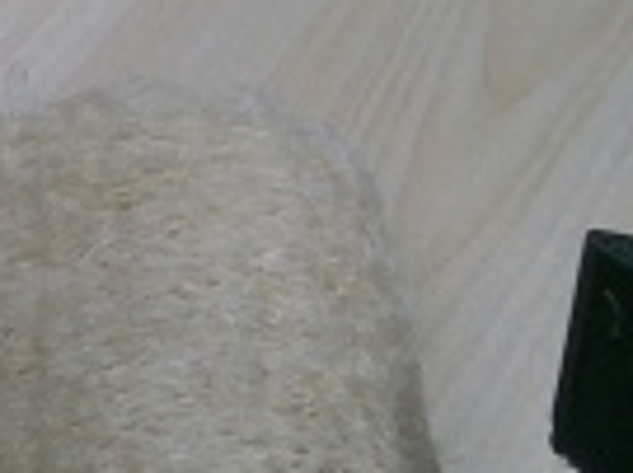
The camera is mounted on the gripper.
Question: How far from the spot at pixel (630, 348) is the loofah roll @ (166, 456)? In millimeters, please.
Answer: That's roughly 40 millimeters.

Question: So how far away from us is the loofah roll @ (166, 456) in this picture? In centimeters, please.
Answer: Its depth is about 9.2 centimeters.

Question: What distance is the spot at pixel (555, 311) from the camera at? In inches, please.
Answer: Depth: 7.1 inches.

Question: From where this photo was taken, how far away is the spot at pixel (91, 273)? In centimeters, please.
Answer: Depth: 9.9 centimeters.

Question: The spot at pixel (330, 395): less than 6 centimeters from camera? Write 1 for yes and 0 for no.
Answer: 0

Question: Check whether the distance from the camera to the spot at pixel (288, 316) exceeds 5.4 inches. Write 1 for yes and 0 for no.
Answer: 0

